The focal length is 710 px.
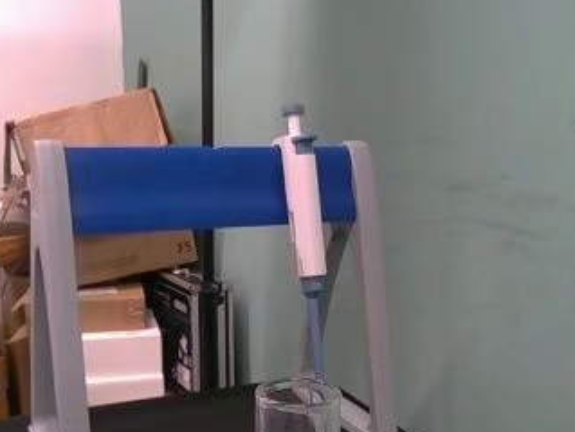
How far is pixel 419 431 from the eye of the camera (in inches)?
43.91

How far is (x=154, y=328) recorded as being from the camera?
1.72 meters

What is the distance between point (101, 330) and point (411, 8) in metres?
1.06

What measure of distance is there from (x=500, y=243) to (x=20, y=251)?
1483 millimetres

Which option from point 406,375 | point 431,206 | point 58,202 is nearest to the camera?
point 58,202

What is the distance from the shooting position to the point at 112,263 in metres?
1.77

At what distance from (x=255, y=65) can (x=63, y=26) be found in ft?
3.91

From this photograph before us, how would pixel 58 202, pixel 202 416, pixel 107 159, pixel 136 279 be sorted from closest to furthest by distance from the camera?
pixel 58 202, pixel 107 159, pixel 202 416, pixel 136 279

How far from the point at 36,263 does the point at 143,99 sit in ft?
4.18

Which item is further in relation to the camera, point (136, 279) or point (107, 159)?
point (136, 279)

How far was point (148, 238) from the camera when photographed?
178.6 cm

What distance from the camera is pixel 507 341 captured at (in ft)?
3.08

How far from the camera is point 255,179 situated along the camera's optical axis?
1.994ft

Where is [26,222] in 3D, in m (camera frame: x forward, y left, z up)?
(1.980, 0.742, -0.018)

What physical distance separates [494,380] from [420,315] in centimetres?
17.2

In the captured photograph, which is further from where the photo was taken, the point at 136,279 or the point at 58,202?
the point at 136,279

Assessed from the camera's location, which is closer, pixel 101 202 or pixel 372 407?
pixel 101 202

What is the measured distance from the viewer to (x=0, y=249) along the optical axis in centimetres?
198.4

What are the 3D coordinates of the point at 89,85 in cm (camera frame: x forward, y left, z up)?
(252.8, 70.4, 46.0)

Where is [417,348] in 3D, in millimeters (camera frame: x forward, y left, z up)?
(1109, -202, -208)

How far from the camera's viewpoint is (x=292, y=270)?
4.880 feet

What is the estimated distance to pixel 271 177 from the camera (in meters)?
0.61

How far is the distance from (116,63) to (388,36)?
1.63 m
